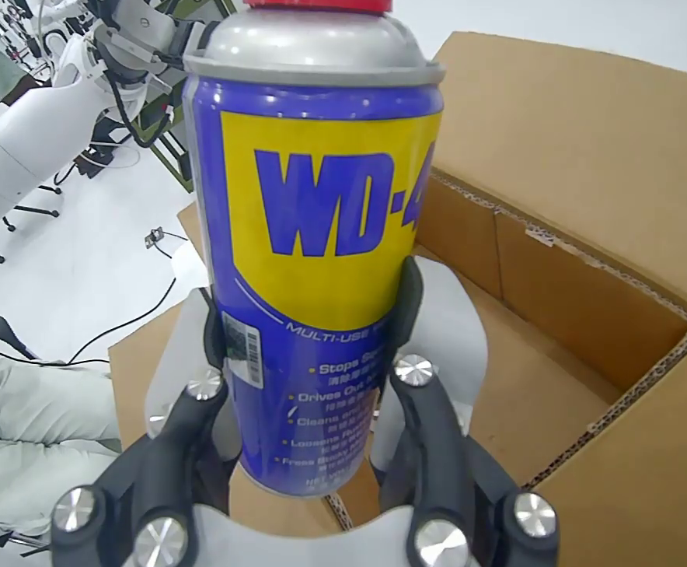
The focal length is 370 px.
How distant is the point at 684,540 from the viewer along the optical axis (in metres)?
0.15

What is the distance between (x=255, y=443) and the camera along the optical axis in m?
0.12

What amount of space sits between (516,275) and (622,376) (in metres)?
0.12

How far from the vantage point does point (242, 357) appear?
0.342 ft

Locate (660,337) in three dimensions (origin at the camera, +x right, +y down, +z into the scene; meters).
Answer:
(0.198, 0.033, 0.233)

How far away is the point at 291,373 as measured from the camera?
0.334ft

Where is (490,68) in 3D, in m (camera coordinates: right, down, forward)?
(0.127, -0.188, 0.327)

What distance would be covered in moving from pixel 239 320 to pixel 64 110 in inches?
18.42

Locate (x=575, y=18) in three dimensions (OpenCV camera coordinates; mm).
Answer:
(1013, -1157, 1604)

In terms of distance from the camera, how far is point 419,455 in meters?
0.07

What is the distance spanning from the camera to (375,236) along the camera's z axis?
8.6 centimetres

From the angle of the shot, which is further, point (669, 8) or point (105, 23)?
point (669, 8)

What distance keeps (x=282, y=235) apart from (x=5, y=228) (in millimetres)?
3903

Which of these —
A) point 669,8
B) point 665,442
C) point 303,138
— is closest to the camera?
point 303,138

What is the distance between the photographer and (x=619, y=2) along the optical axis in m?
1.55

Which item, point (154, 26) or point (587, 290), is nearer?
point (587, 290)

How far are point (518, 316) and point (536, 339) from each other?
0.03m

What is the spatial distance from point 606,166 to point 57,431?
967 mm

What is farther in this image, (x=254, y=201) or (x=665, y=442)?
(x=665, y=442)

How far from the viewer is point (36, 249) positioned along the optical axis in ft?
7.97

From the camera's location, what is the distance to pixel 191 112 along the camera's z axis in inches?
2.96

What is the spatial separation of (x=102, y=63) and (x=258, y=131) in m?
0.43

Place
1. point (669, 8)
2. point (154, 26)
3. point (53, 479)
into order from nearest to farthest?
point (154, 26), point (53, 479), point (669, 8)
